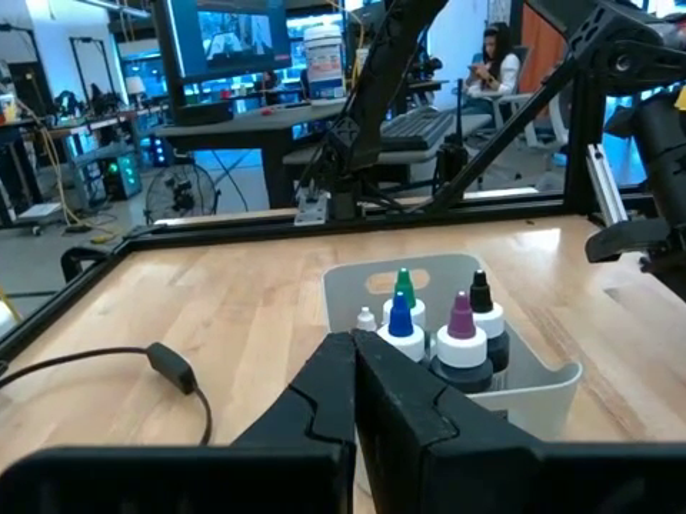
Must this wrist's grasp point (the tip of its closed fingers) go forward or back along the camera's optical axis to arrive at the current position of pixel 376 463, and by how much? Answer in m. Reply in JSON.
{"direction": "back", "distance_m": 0.025}

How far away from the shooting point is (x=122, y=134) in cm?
441.2

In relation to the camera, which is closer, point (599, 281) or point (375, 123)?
point (599, 281)

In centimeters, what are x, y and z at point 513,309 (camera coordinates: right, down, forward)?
(17.6, 5.4, 49.5)

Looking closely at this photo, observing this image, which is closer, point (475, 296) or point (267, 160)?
point (475, 296)

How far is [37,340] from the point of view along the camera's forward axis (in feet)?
1.642

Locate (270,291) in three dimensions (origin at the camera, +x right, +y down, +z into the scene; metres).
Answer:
(-0.091, 0.044, 0.573)

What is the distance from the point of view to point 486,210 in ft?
2.473

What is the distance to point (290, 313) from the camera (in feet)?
1.699

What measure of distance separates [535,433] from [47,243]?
3899 mm

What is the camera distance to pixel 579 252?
61.2 centimetres

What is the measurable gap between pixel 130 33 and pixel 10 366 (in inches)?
205.06

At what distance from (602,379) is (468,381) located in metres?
0.181

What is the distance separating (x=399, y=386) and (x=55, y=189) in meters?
4.679

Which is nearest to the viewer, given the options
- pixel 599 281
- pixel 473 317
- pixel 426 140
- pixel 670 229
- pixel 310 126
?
pixel 473 317

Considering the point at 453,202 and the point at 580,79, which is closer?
the point at 580,79

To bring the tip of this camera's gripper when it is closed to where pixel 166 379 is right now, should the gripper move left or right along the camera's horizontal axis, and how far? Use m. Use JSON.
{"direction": "left", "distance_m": 0.161}

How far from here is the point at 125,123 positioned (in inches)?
175.57

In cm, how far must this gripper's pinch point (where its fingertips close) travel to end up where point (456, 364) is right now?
17.2

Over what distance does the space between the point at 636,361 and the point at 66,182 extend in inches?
177.72

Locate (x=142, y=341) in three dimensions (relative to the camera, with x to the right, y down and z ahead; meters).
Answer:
(-0.218, 0.092, 0.483)

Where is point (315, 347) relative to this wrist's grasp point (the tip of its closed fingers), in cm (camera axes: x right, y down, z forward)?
(-2.9, 6.9, 34.3)

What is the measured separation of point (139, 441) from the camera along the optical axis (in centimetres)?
34.4

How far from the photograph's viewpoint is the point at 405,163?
99.0cm

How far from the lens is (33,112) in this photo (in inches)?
134.25

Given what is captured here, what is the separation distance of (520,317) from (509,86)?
3.033 metres

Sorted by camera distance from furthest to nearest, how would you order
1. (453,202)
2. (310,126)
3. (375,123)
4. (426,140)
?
1. (310,126)
2. (426,140)
3. (453,202)
4. (375,123)
